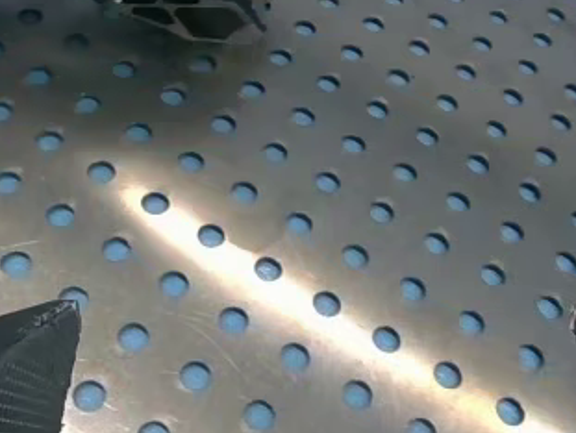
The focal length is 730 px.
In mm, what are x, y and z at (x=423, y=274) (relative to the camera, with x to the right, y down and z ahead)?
(33, 14, 182)

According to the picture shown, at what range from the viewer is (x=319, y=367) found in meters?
0.162

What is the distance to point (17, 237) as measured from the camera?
162mm

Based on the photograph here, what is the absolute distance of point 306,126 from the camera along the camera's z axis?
199 millimetres

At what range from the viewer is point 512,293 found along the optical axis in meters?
0.185

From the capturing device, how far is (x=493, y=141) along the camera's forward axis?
21.4cm

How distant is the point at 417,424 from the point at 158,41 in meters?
0.122

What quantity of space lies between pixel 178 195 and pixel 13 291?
0.150ft

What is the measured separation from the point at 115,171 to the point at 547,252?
114 millimetres

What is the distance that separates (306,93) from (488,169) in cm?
5.5

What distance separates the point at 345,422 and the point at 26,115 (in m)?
0.107

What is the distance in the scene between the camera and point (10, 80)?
184 millimetres

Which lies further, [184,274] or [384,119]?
[384,119]

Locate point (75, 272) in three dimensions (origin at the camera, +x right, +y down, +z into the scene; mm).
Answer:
(-48, 13, 160)

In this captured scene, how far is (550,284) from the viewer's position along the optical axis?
0.191m

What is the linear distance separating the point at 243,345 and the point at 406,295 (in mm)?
44

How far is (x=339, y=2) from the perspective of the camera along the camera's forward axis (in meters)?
0.231

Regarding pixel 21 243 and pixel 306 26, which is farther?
pixel 306 26

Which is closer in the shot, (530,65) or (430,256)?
(430,256)

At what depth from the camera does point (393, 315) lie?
17.3 centimetres

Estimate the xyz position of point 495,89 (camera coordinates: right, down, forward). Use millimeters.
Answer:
(63, -39, 227)
